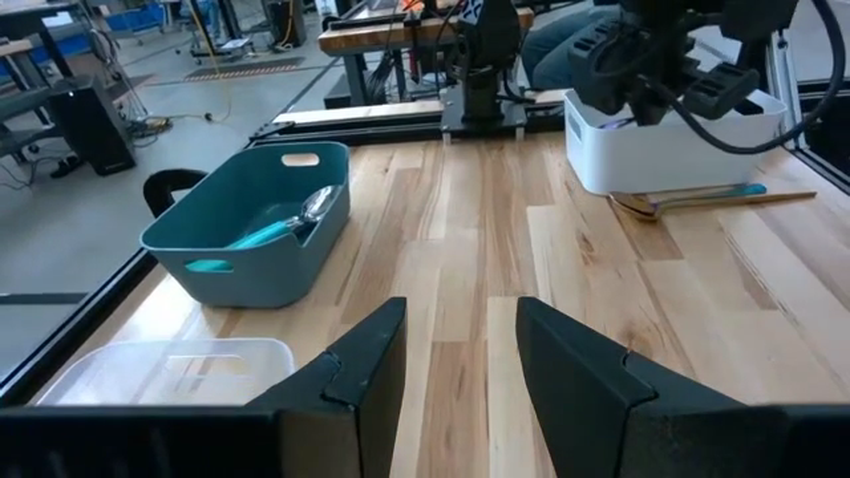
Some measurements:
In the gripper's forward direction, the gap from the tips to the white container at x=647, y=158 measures 34 centimetres.
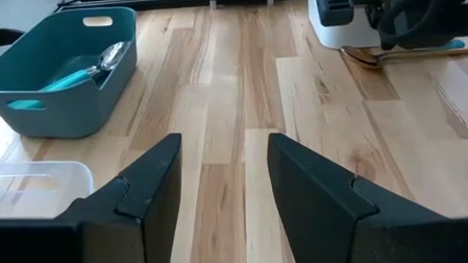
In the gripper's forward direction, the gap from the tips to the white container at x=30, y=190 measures 19 centimetres.
